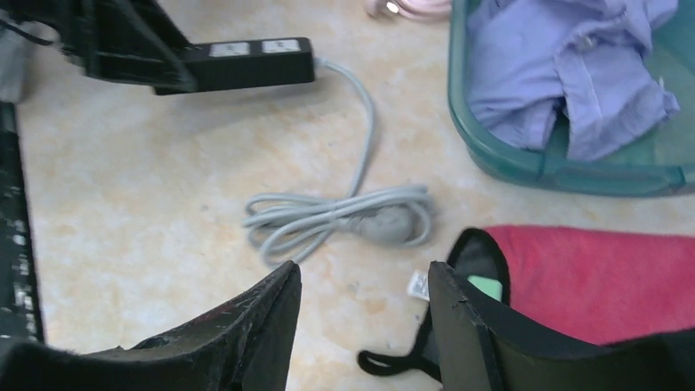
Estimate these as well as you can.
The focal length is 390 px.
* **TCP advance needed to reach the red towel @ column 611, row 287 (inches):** 3
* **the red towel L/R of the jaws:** right
